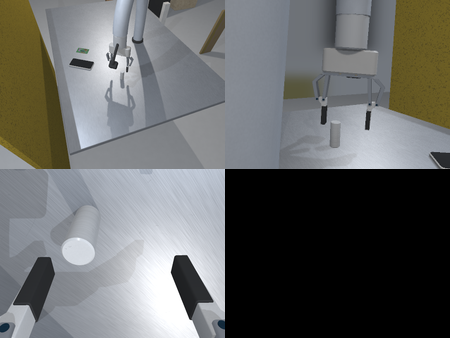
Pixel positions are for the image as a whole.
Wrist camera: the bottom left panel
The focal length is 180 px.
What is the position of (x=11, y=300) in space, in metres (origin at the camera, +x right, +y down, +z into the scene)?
(-0.139, 0.065, 0.254)

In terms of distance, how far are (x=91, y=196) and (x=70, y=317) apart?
7.40 inches

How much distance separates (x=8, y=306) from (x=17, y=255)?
0.101 m

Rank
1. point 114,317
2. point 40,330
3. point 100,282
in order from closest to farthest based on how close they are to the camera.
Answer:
point 100,282 → point 114,317 → point 40,330

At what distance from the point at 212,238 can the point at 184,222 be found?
0.124 ft

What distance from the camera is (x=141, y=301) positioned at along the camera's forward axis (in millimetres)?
248

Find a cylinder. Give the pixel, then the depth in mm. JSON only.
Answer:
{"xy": [82, 236], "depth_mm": 125}

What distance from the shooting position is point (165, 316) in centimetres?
26.7

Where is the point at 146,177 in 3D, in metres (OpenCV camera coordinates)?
(0.029, -0.064, 0.155)

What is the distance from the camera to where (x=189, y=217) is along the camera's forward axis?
0.574ft

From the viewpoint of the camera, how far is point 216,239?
0.189m

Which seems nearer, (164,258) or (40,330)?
(164,258)

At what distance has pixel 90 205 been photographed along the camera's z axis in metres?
0.170

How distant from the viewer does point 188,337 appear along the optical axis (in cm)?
29.9

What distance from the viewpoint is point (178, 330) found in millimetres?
287

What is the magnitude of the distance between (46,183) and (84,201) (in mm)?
35

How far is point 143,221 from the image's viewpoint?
0.587 ft

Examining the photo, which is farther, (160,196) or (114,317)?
(114,317)
